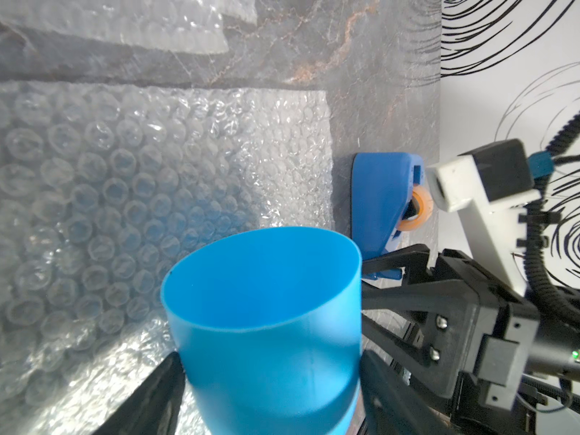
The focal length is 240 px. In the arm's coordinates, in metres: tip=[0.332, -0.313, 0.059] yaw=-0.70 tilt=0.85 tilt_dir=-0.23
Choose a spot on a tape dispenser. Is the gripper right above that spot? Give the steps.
Tape dispenser: pixel (379, 200)
Going straight down, the gripper lands at: (269, 357)
Offset right in the picture ≈ 0.163 m
Offset up in the picture ≈ 0.051 m
Picture right, in the arm's axes = (cos(yaw), sin(yaw)) = (cos(-0.70), sin(-0.70)) = (0.765, -0.644)
Picture up, in the arm's axes = (-sin(yaw), cos(yaw)) = (0.644, 0.765)
Move = offset right * picture right + offset up * picture up = 0.163 * (0.765, -0.644) + 0.051 * (0.644, 0.765) = (0.158, -0.066) m
Target = tip + move = (0.332, -0.313) + (0.158, -0.066) = (0.490, -0.379) m
Distance to move = sqrt(0.158^2 + (-0.066)^2) = 0.171 m
Lined up (within 0.02 m)? 0.171 >= 0.02, so no
